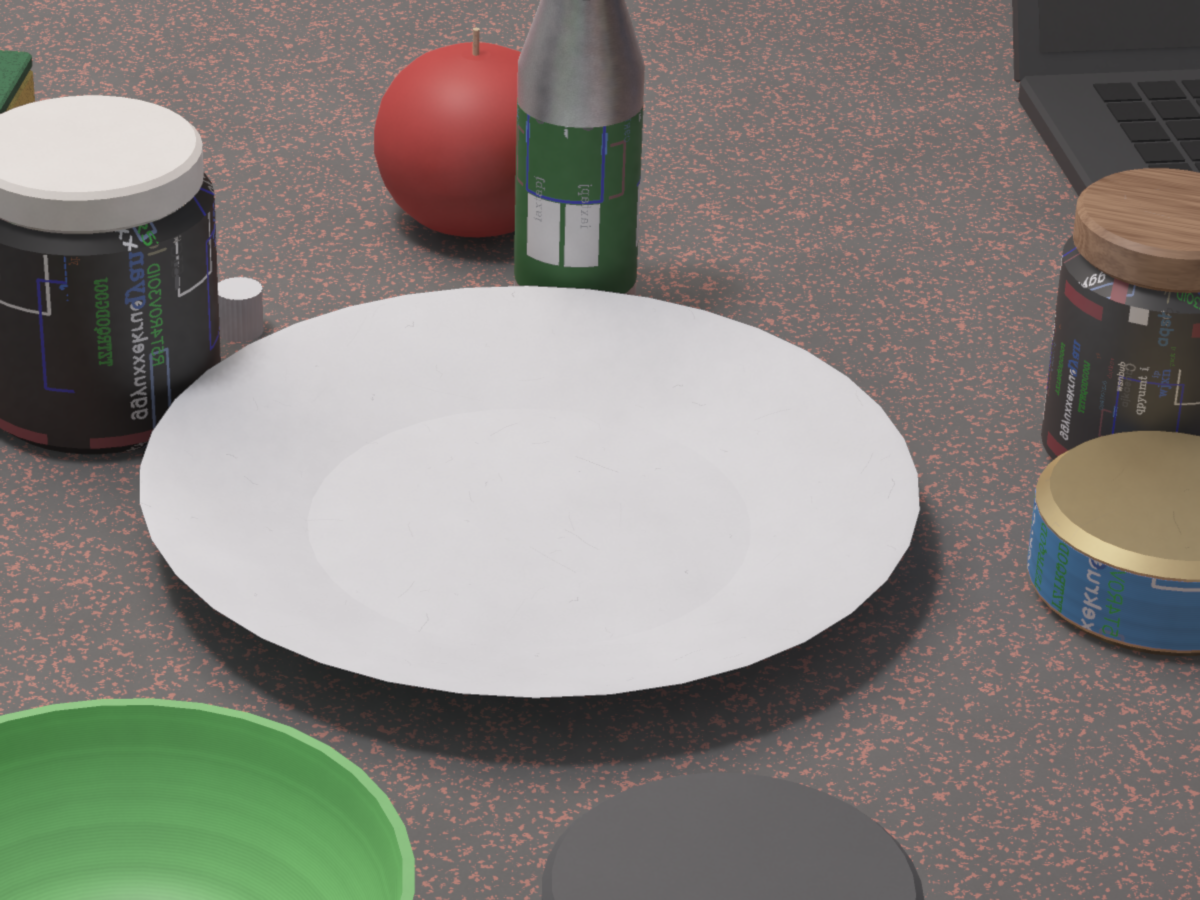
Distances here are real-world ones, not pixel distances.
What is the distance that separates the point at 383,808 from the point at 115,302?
268 mm

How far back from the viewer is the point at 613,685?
3.022 feet

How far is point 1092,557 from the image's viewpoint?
38.25 inches

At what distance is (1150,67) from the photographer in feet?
4.357

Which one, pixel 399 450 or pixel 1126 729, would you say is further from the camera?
pixel 399 450

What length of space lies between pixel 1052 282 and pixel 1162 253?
0.597 ft

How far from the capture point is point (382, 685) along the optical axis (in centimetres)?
95.6

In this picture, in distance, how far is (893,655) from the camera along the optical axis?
38.49 inches

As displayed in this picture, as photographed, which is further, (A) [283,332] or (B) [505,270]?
(B) [505,270]

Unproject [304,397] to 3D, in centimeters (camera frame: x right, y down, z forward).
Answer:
(-10.0, -1.8, 107.5)

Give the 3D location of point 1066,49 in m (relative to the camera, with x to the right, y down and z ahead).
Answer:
(0.194, -0.166, 1.321)

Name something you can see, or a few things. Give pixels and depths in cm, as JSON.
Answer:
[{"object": "plate", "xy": [529, 491], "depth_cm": 104.5}, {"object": "jar", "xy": [102, 271], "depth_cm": 102.4}]

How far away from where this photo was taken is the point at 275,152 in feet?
4.152

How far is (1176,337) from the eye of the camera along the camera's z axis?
101.9 cm

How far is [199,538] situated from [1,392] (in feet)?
0.363

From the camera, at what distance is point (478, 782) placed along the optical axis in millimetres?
917

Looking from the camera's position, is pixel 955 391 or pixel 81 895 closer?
pixel 81 895

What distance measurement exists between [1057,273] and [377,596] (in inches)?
13.25
